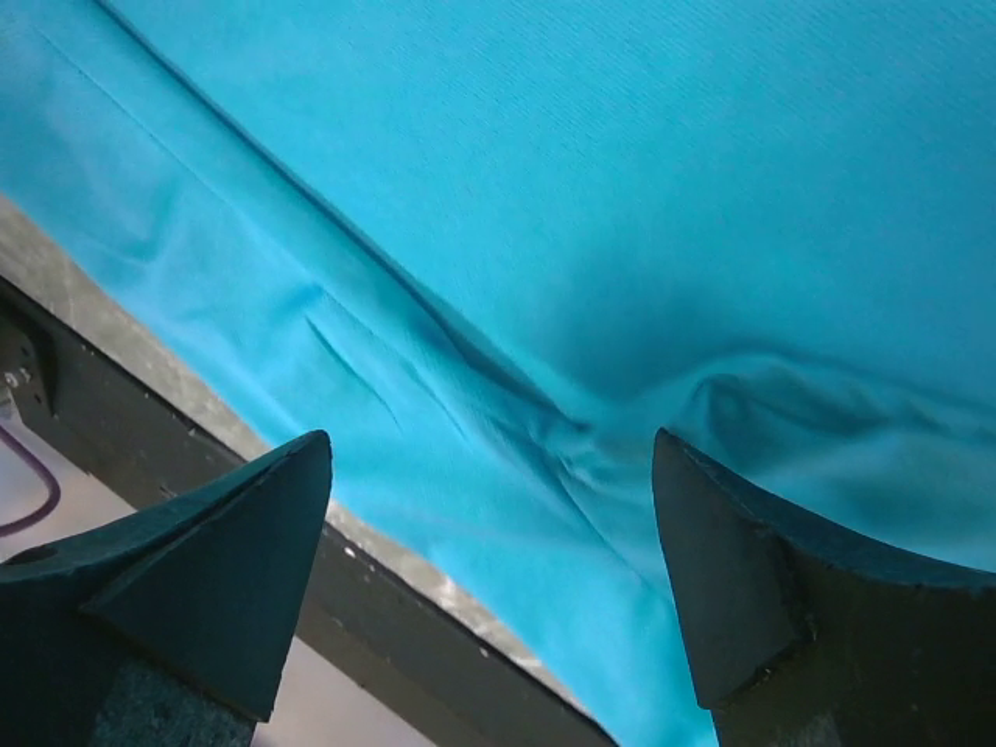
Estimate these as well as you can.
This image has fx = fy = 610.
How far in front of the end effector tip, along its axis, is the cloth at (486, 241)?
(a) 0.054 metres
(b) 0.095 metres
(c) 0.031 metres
a
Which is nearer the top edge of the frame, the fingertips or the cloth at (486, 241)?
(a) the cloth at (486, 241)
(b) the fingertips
a
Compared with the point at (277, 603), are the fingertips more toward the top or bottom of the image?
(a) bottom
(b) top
b
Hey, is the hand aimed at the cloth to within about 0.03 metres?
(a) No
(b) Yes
b
